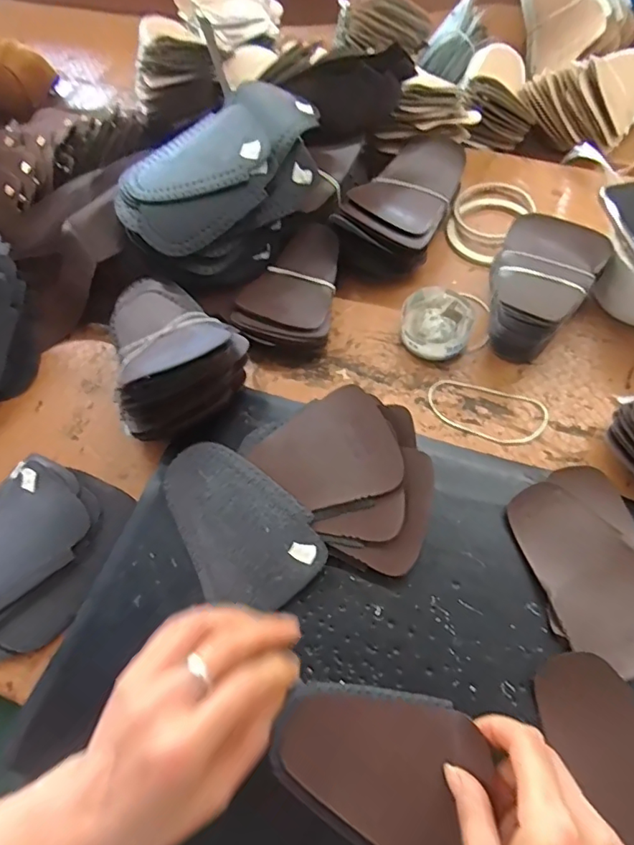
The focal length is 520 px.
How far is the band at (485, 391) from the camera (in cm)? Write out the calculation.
Endpoints: (426, 401), (546, 428)
Physical size ≈ 10.7 cm
Apparent size = √((546 − 426)² + (428 − 401)²) = 123 px
Distance from the camera = focal length × physical size ÷ apparent size = 520 × 10.7 ÷ 123 = 45.2 cm
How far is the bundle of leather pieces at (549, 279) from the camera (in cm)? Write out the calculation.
Endpoints: (570, 222), (502, 358)
Physical size ≈ 13.8 cm
Apparent size = √((570 − 502)² + (358 − 222)²) = 152 px
Distance from the camera = focal length × physical size ÷ apparent size = 520 × 13.8 ÷ 152 = 47.2 cm
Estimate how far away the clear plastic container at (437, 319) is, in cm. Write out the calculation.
Endpoints: (400, 321), (475, 321)
Physical size ≈ 6.9 cm
Apparent size = 475 − 400 = 75 px
Distance from the camera = focal length × physical size ÷ apparent size = 520 × 6.9 ÷ 75 = 47.8 cm
